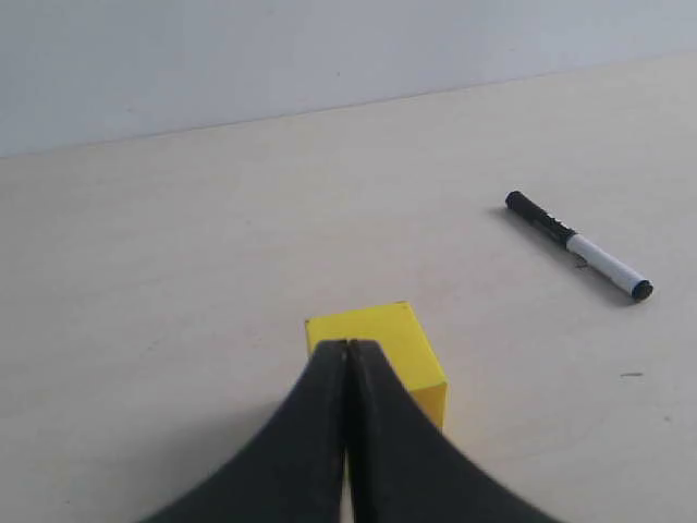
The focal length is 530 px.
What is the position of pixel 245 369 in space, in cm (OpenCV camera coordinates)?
(-6.5, 8.5, 34.4)

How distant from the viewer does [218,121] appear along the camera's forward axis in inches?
26.36

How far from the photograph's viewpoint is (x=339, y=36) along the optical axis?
2.144 feet

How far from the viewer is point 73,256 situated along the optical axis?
1.486 feet

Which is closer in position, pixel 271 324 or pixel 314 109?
pixel 271 324

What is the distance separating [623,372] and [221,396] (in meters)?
0.25

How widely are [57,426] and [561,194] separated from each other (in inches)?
17.36

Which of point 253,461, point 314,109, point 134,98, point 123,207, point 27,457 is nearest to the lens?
point 253,461

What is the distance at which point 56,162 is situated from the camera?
0.60m

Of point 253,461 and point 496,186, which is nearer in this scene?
point 253,461

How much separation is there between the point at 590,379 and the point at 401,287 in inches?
5.51

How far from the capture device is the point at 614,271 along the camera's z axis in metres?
0.39

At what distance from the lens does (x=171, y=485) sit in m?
0.28

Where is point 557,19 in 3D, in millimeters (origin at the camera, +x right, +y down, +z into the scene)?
(281, -291, 722)

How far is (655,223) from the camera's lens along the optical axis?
1.503ft

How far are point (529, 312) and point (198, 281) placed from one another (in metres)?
0.25

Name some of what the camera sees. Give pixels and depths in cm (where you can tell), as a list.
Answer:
- cube (383, 341)
- marker (577, 246): 42.2 cm

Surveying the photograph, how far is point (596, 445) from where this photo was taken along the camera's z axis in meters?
0.29
